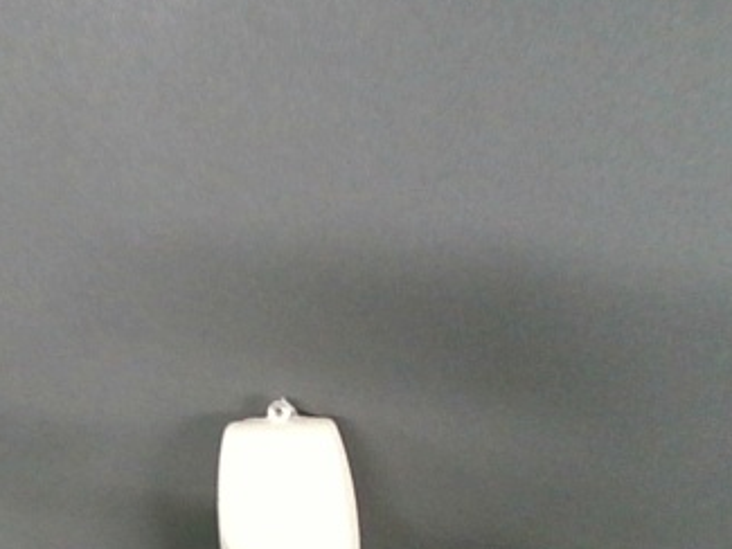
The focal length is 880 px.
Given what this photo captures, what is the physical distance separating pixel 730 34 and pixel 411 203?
93 millimetres

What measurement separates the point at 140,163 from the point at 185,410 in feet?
0.241

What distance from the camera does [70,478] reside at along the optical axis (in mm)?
256

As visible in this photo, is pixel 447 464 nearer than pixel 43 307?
No

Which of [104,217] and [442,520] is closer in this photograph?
[104,217]

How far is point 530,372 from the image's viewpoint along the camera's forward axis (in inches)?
10.31

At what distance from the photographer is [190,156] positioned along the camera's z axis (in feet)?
0.789

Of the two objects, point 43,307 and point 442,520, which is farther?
point 442,520

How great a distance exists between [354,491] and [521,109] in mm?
121

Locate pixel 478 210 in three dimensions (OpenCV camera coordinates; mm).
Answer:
(31, -17, 251)

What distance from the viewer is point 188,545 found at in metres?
0.264

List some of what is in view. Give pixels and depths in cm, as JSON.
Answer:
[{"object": "bun", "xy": [291, 529], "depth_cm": 22.5}]

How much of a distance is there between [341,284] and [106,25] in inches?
3.73

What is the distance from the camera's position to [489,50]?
24.3 centimetres

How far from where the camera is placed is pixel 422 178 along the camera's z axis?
24.8 centimetres

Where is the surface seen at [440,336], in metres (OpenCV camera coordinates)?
(0.021, 0.018, 0.257)

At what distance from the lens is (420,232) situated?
0.822 ft

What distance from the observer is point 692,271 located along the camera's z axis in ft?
0.853
